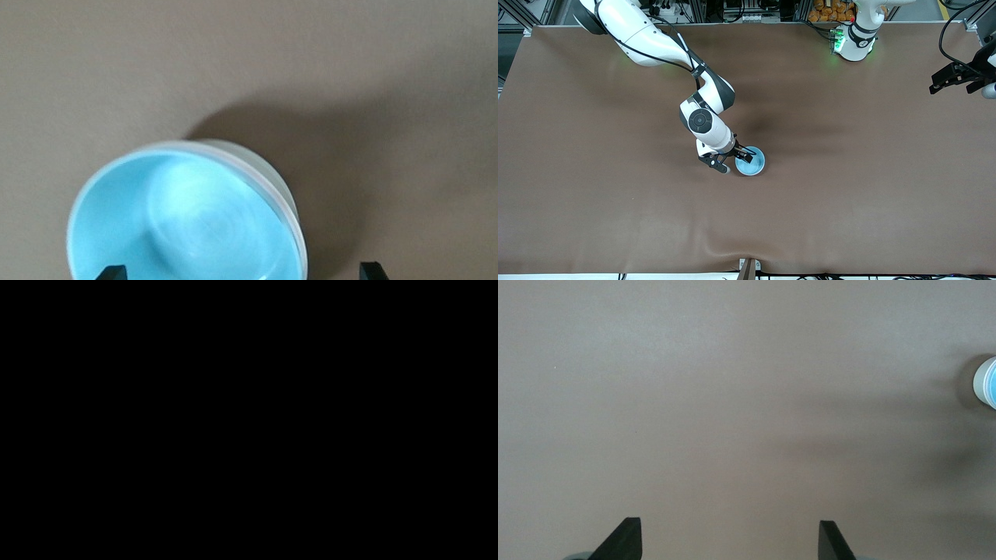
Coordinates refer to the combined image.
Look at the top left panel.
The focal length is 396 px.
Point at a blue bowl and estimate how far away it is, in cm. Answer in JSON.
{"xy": [187, 279], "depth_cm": 22.9}
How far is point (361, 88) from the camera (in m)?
0.20
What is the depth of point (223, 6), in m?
0.21
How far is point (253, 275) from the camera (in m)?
0.22
